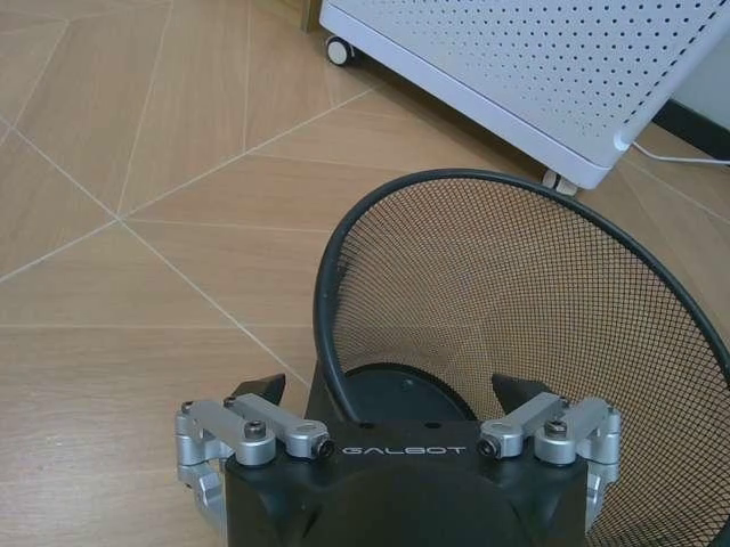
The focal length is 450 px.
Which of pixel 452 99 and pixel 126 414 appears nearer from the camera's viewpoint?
pixel 126 414

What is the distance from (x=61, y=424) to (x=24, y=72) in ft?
1.705

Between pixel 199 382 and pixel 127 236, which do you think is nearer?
pixel 199 382

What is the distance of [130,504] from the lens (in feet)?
1.165

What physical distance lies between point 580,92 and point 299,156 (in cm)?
40.2

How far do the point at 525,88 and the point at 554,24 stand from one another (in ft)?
0.291

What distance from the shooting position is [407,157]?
0.720m

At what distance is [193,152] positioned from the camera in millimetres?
606

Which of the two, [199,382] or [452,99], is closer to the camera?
[199,382]

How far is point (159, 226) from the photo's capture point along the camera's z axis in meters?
0.521

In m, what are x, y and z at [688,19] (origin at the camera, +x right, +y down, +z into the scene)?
(0.368, -0.298, 0.510)

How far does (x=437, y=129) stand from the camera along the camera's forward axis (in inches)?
31.12

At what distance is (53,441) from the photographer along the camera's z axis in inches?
14.42

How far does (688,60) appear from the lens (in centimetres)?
53.5

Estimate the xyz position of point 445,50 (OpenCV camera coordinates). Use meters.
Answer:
(0.123, -0.355, 0.690)

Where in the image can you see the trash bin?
(536, 296)

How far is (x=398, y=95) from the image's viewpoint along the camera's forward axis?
825mm

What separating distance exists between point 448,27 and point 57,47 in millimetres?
583
